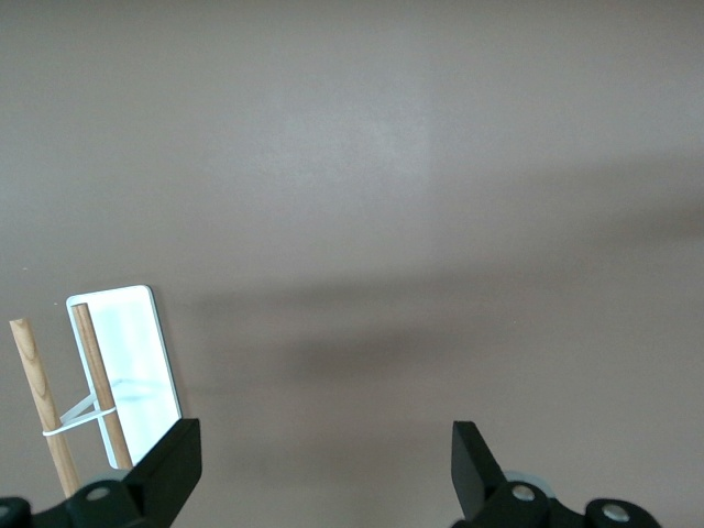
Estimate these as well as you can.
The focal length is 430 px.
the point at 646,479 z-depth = 582 mm.
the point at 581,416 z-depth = 567 mm.
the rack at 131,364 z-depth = 551 mm.
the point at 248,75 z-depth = 494 mm.
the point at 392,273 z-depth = 533 mm.
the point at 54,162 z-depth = 509 mm.
